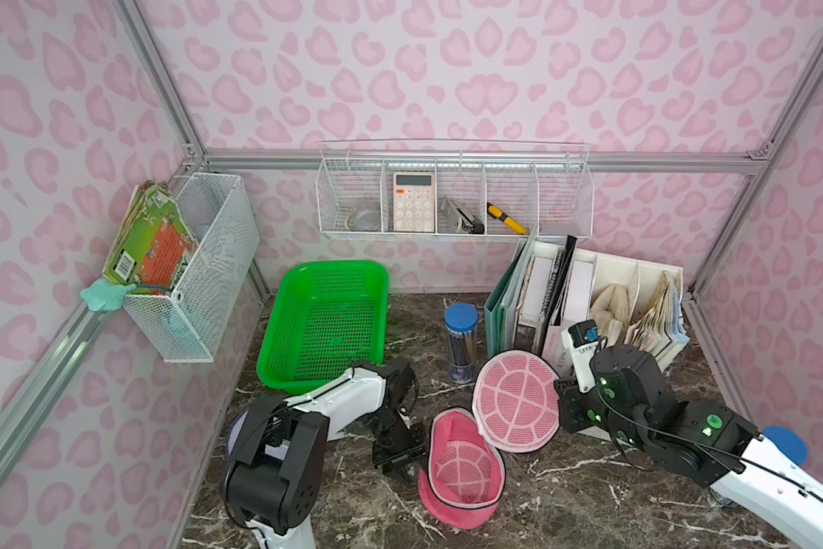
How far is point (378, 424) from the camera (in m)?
0.748
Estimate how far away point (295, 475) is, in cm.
49.1
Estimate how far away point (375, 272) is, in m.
1.179
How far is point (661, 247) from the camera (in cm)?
117.2
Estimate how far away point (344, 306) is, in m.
1.202
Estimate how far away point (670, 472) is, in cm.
48.8
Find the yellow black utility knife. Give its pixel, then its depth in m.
(492, 210), 1.006 m
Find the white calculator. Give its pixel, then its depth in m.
(413, 194), 0.961 m
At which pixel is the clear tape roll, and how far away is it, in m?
(362, 219), 0.945 m
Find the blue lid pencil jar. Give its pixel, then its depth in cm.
(460, 319), 90.6 cm
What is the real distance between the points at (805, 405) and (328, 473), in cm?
96.4
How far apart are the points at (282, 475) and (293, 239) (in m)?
0.789
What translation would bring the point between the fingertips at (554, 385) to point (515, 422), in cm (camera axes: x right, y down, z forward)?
-5.6, 6.8, 4.4
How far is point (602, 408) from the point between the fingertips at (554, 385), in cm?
14.6
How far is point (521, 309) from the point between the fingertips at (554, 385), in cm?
18.3
